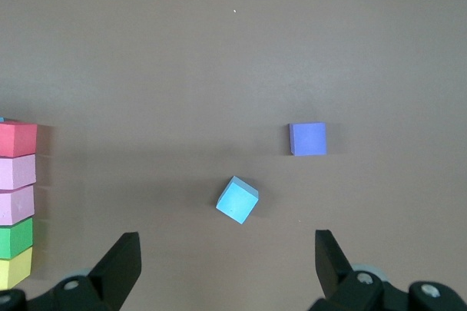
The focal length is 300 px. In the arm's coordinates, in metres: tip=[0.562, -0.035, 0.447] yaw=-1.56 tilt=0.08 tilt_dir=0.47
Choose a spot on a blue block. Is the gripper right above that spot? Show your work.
Blue block: at (238, 200)
Spot straight below the gripper: (248, 146)
Gap right in the picture ~ -0.018 m
Gap up in the picture ~ -0.095 m
Picture right, in the arm's axes = (cos(yaw), sin(yaw)) = (cos(-1.56), sin(-1.56)) = (0.011, -1.000)
Picture up, in the arm's axes = (-sin(yaw), cos(yaw)) = (1.000, 0.011)
Move = gap right * picture right + gap up * picture up = -0.018 * (0.011, -1.000) + (-0.095) * (1.000, 0.011) = (-0.095, 0.017) m
New position = tip + move = (0.562, -0.035) + (-0.095, 0.017) = (0.467, -0.018) m
Length of the move = sqrt((-0.095)**2 + 0.017**2) = 0.097 m
Lined up (within 0.02 m)? 0.097 >= 0.02, so no
